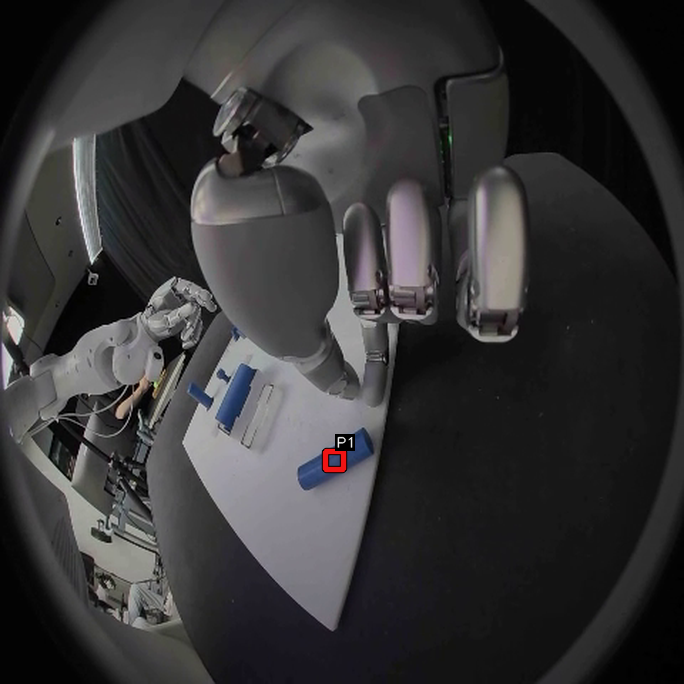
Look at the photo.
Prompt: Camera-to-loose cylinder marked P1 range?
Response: It's about 10.8 centimetres away.

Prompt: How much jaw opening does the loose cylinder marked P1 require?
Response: I'd estimate 1.5 centimetres.

